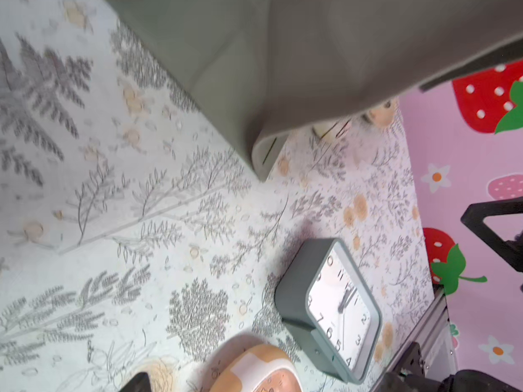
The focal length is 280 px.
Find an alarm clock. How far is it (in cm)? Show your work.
Pixel: (327, 309)
Edge pixels: (298, 251), (363, 379)
Apparent size = √((363 − 298)² + (379 − 251)²) = 144 px
Physical size ≈ 15.5 cm
Depth = focal length × physical size ÷ apparent size = 280 × 15.5 ÷ 144 = 30.1 cm
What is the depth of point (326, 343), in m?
0.281
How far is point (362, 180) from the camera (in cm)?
43.2
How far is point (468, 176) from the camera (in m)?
0.578
